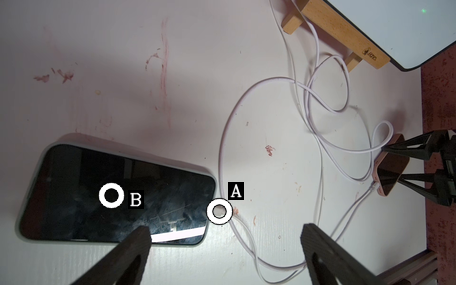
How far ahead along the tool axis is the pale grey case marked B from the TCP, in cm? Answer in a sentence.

Along the gripper's pointing direction, the pale grey case marked B lies ahead of the fingertips by 4.3 cm.

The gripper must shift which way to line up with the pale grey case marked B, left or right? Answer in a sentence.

From the hand's current position, the pale grey case marked B is to the left.

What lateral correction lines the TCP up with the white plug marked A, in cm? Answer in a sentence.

The side-to-side move that centers the gripper on the white plug marked A is 0.9 cm to the left.

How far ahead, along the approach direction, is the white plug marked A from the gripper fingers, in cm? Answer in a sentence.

The along-axis distance from the fingertips to the white plug marked A works out to 6.9 cm.

